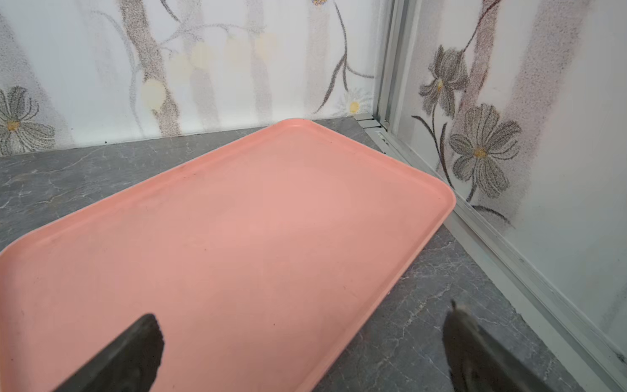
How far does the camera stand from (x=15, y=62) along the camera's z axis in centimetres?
35.9

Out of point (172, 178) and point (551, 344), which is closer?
point (551, 344)

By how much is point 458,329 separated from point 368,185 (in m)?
0.260

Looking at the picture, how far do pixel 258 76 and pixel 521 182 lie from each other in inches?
15.25

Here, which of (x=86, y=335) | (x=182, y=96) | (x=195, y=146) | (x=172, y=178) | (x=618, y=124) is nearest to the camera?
(x=86, y=335)

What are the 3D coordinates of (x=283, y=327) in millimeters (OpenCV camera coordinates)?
(-23, 90, 220)

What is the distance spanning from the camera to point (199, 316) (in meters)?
0.223

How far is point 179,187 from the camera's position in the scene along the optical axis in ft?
1.095

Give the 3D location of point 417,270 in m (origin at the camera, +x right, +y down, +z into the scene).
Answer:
(0.090, 0.060, 0.261)

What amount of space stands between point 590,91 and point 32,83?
0.652m

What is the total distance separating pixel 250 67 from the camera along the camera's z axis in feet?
1.469

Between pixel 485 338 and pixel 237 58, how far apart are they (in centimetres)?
45.9

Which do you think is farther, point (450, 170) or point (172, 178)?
point (450, 170)

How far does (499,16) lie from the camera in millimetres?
299

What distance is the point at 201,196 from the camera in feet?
1.060

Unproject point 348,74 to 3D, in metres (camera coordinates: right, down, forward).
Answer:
(0.063, -0.207, 0.499)

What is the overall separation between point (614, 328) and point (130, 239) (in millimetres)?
436

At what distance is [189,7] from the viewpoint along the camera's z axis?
1.247ft

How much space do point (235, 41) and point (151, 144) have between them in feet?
0.640

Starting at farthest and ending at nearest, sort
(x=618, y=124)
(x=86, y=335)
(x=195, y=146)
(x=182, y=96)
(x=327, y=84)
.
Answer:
(x=327, y=84) > (x=182, y=96) > (x=195, y=146) > (x=618, y=124) > (x=86, y=335)

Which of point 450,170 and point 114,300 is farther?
point 450,170

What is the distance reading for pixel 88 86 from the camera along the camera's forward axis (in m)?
0.398

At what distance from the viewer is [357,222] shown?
11.84 inches
